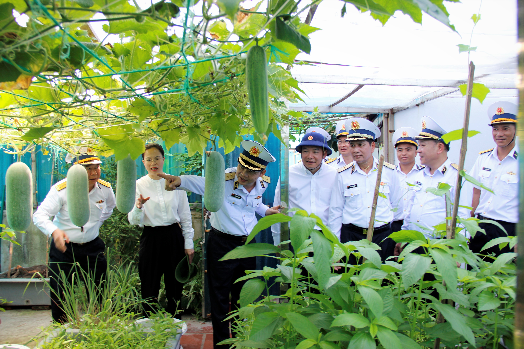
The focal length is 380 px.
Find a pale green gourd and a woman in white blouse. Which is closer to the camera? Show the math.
Pale green gourd: at (19, 196), depth ~ 186.6 cm
Woman in white blouse: at (161, 231), depth ~ 360.2 cm
Depths: 186.6 < 360.2
Answer: pale green gourd
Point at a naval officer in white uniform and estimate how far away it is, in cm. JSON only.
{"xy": [72, 235], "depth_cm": 338.6}
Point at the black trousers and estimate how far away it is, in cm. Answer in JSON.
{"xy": [160, 265], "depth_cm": 356.7}
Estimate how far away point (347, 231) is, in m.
3.594
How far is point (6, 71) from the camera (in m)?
1.258
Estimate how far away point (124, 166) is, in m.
2.075
